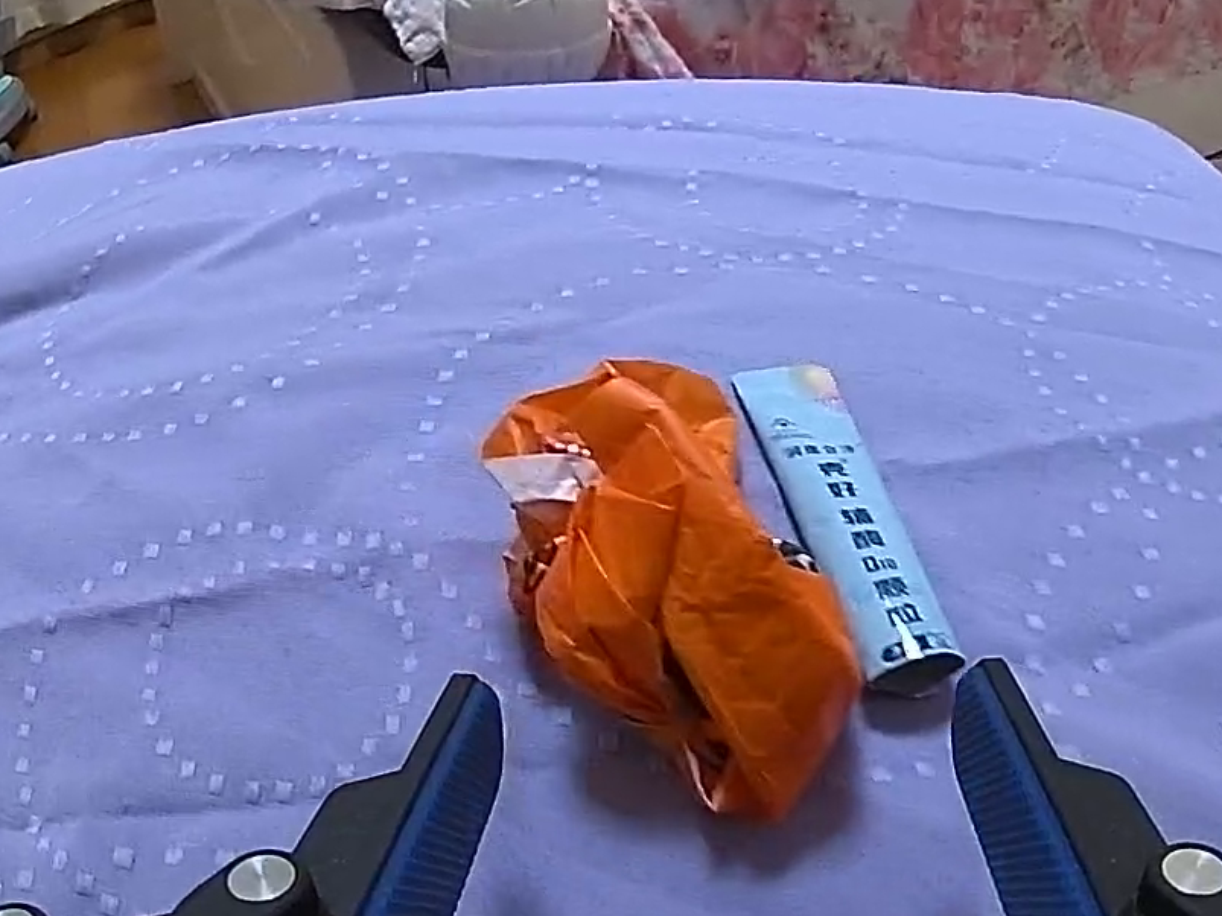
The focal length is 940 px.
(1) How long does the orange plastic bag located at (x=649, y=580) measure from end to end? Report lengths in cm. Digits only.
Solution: 7.7
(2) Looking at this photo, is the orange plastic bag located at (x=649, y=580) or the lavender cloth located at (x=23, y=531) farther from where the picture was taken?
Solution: lavender cloth
